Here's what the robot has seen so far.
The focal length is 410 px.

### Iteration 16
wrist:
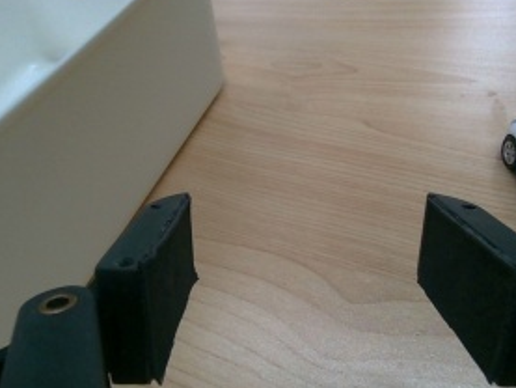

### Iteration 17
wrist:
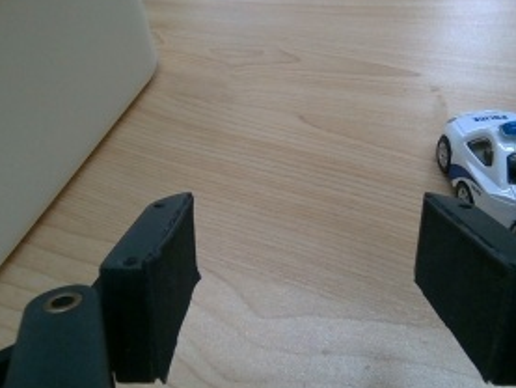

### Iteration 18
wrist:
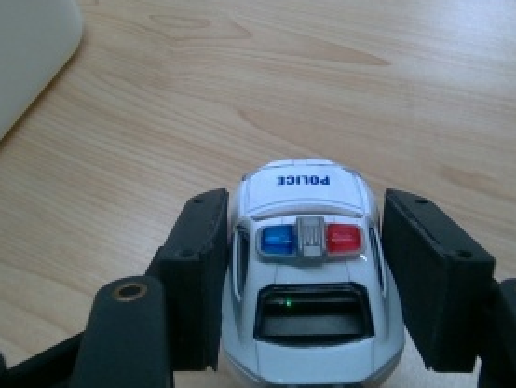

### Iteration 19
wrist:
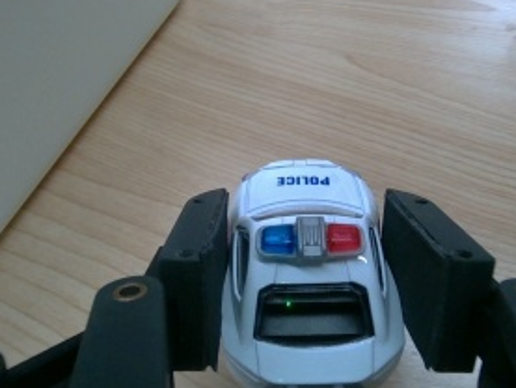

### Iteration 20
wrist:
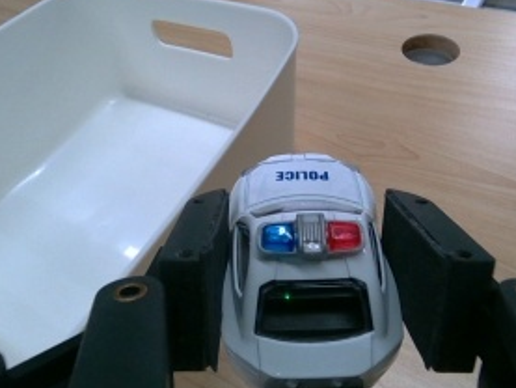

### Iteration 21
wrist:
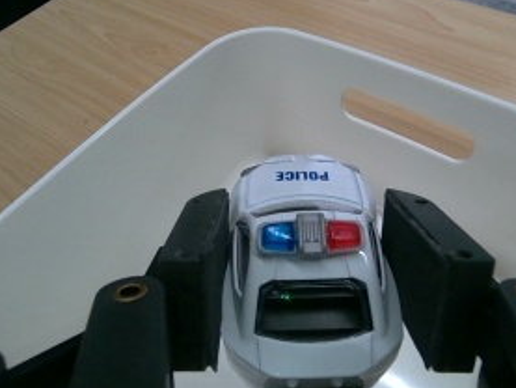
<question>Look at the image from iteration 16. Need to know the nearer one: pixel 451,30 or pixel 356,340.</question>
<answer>I'd say pixel 356,340.</answer>
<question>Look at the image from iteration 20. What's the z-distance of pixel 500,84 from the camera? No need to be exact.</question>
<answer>The camera is 32 cm from pixel 500,84.</answer>
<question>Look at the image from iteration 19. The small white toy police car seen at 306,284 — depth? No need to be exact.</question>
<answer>About 8 cm from the camera.</answer>
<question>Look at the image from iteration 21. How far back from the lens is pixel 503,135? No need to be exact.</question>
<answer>Close to 17 cm.</answer>
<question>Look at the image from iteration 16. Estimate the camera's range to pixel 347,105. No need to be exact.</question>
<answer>Looks like 25 cm.</answer>
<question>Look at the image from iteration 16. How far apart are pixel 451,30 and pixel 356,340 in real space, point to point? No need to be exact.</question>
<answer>About 23 cm apart.</answer>
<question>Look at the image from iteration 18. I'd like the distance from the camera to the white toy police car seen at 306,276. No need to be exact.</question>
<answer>Close to 7 cm.</answer>
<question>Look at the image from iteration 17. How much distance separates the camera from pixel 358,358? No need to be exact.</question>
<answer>Estimated at 14 cm.</answer>
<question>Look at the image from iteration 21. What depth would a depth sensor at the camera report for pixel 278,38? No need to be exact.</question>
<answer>About 21 cm.</answer>
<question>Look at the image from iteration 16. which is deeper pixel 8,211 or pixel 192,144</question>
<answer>That's pixel 192,144.</answer>
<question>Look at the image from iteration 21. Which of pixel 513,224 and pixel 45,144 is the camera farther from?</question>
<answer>Pixel 45,144.</answer>
